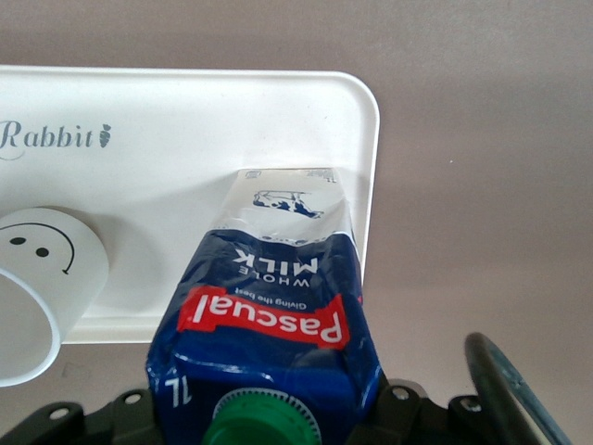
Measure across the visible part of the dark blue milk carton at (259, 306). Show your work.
Actual span ≈ 6.6 cm
Edges: (169, 306), (360, 306)
Span in pixels = 360 - 169 = 191 px
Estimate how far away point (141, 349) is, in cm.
32.7
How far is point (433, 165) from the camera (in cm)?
27.5
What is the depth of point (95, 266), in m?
0.27
